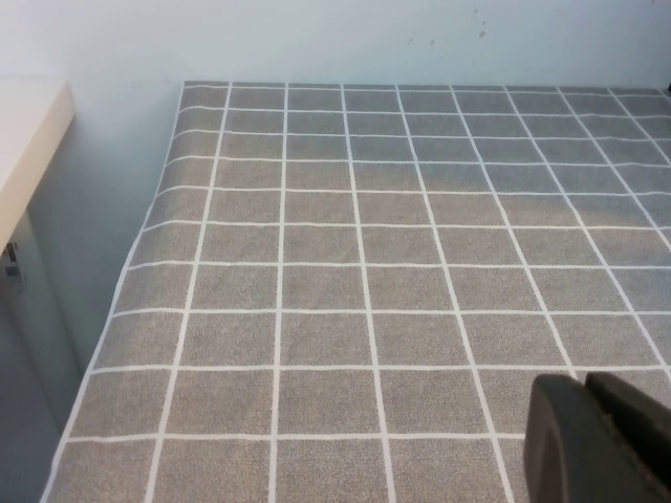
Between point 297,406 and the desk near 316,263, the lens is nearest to point 297,406.
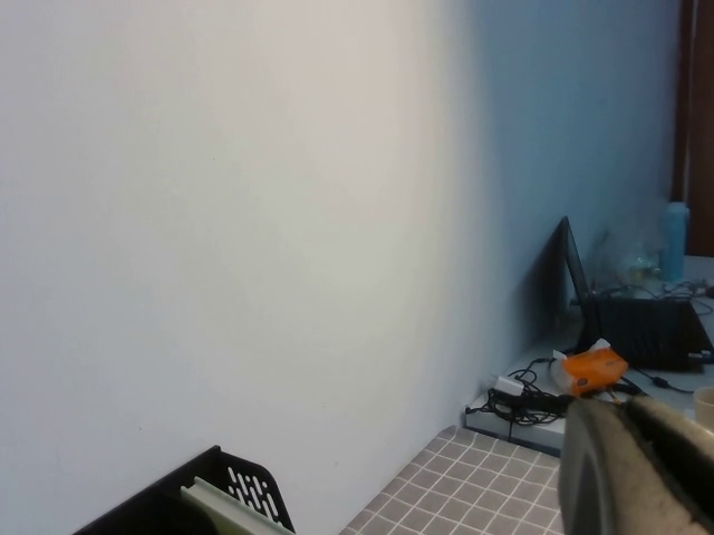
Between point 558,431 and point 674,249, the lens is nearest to point 558,431.
